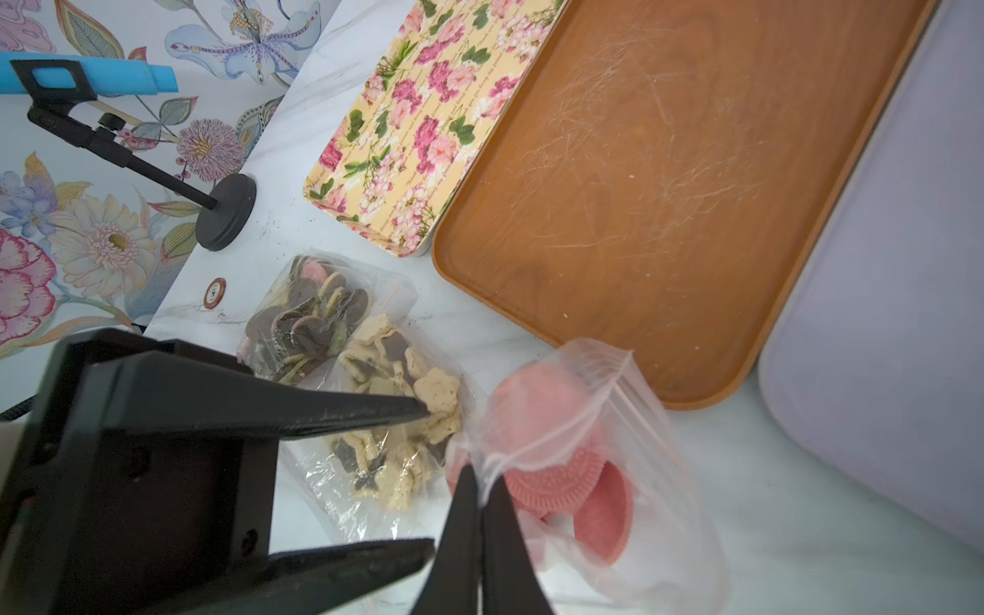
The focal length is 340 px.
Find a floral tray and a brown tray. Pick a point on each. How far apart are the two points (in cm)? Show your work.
Floral tray: pixel (411, 135), depth ≈ 35.5 cm
Brown tray: pixel (637, 214), depth ≈ 22.3 cm
Difference in the image plane ≈ 20.2 cm
Depth difference = 35.5 − 22.3 = 13.2 cm
Total distance = √(difference in the image plane² + depth difference²) = √(20.2² + 13.2²) = 24.1 cm
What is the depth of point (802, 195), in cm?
18.5
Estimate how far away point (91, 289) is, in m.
0.493
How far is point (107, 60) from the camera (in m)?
0.356
